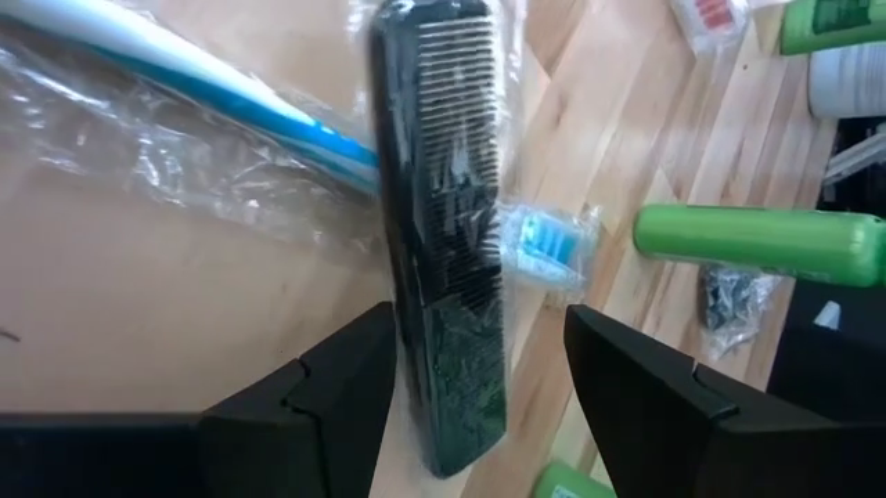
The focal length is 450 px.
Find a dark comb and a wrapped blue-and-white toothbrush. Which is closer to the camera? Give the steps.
Dark comb: pixel (443, 251), depth ~ 9.3 cm
Wrapped blue-and-white toothbrush: pixel (208, 98), depth ~ 7.2 cm
Depths: 7.2 < 9.3
Closer to the camera: wrapped blue-and-white toothbrush
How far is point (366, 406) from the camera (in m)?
0.076
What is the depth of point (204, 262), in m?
0.082
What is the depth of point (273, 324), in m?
0.092
